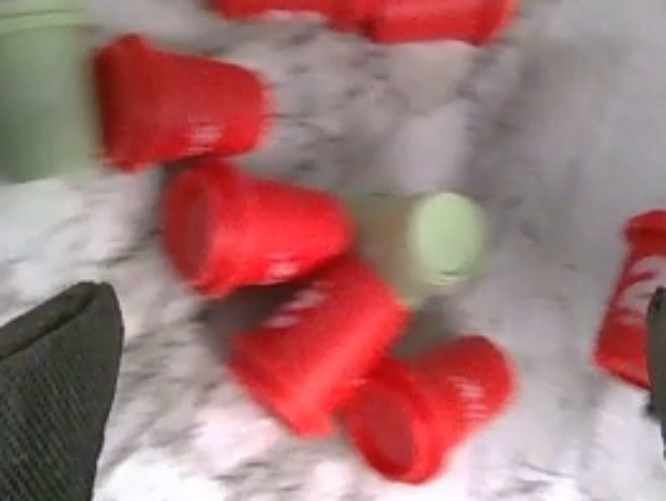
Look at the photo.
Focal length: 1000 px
**Question:** Find the depth of the surface at (481, 179). Use inches. Reply in plain English.
**Answer:** Estimated at 12.7 inches.

**Question:** Find the depth of the surface at (557, 410). Use inches. Reply in plain English.
**Answer:** Estimated at 12.6 inches.

**Question:** Find the depth of the surface at (242, 497). Use inches. Reply in plain English.
**Answer:** Estimated at 10.9 inches.

**Question:** Find the depth of the surface at (184, 232). Use inches. Reply in plain English.
**Answer:** Estimated at 10.3 inches.

**Question:** Find the depth of the surface at (235, 281). Use inches. Reply in plain English.
**Answer:** Estimated at 10.2 inches.

**Question:** Find the depth of the surface at (502, 82). Use inches. Reply in plain English.
**Answer:** Estimated at 13.1 inches.

**Question:** the depth at the surface at (471, 72)? Use inches. Reply in plain English.
**Answer:** Its depth is about 12.9 inches.

**Question:** How far is the surface at (471, 72) to the surface at (235, 281)? Use inches. Reply in plain English.
**Answer:** It comes to 4.7 inches.

